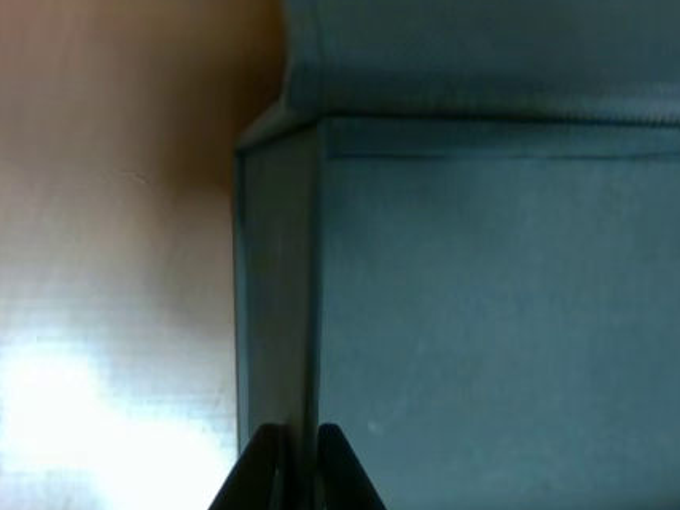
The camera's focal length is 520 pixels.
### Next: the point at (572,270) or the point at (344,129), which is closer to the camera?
Should be the point at (344,129).

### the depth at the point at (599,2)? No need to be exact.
That's 0.16 metres.

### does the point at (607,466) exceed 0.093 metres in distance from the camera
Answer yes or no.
Yes.

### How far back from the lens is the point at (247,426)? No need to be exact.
0.15 metres, roughly.

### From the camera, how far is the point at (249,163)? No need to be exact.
It's 0.14 metres away.

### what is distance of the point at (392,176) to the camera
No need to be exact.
Its depth is about 0.15 metres.

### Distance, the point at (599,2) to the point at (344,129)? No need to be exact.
Approximately 0.09 metres.

